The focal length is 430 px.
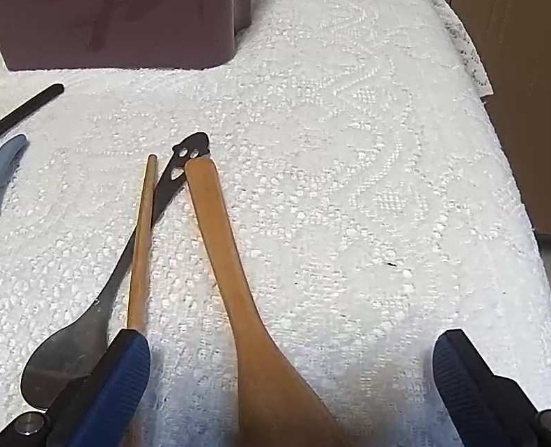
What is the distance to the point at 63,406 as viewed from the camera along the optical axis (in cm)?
7.8

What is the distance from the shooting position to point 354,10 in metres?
0.294

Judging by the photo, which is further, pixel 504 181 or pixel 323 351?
pixel 504 181

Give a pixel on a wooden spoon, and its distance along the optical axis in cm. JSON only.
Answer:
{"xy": [266, 358], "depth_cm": 12.5}

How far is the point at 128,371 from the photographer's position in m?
0.101

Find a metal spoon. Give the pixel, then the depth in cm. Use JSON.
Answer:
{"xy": [92, 331], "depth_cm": 13.4}

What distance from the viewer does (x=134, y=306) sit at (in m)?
0.139

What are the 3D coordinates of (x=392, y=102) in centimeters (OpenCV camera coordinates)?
(6.2, -6.5, 21.6)

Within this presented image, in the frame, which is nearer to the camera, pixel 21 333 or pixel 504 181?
pixel 21 333

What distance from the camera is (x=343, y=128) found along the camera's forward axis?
200mm

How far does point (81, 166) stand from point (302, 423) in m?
0.150

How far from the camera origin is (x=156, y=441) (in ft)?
0.368

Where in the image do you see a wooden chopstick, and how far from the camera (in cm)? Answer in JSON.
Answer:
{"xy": [137, 303], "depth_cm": 14.0}

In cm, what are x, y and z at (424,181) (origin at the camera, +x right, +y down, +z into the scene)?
(6.5, -1.8, 17.8)

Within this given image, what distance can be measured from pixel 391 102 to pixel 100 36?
0.175 m

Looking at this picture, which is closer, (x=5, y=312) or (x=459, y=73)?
(x=5, y=312)

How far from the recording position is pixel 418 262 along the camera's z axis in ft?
0.498

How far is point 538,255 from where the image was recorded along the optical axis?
0.156 metres

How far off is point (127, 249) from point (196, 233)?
2.7 cm

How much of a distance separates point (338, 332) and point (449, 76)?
0.592 feet
